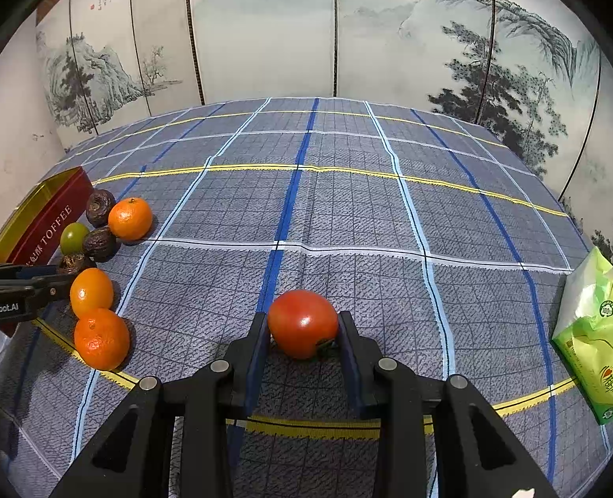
1. Say the depth of the red tomato at pixel <303, 323>.
1: 264 millimeters
2: 98 millimeters
3: 432 millimeters
4: 161 millimeters
2
2. Say the depth of the spot at <273, 153>.
1: 127 millimeters
2: 538 millimeters
3: 261 millimeters
3
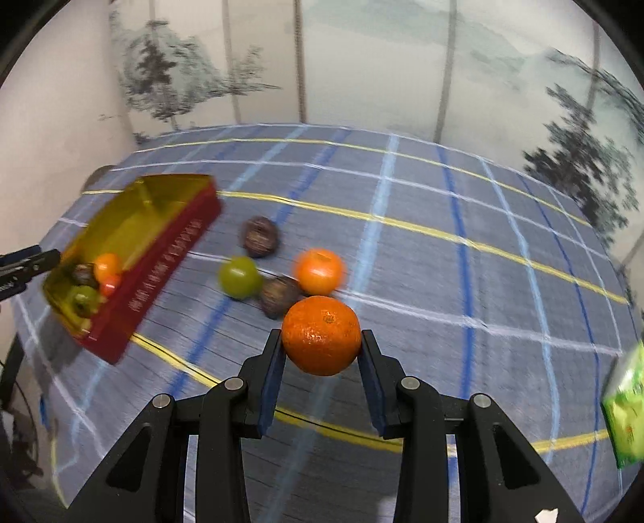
3. Say the depth of the mandarin at pixel <321, 335>.
1: 219 millimeters
2: 101 millimeters
2
4. Say the depth of the bench at pixel <463, 258>.
1: 346 millimeters
2: 158 millimeters
3: 513 millimeters
4: 234 millimeters
4
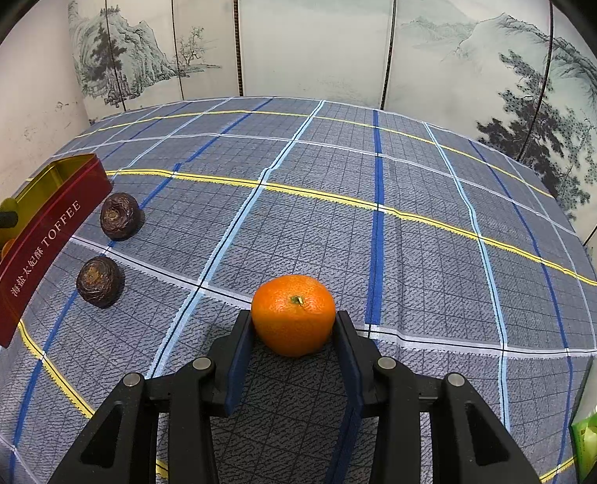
5. Say the depth of the orange mandarin at pixel <293, 314>.
1: 145 millimeters
2: 97 millimeters
2
6. Say the depth of the blue-grey checked cloth at pixel <373, 226>.
1: 178 millimeters
2: 114 millimeters
1
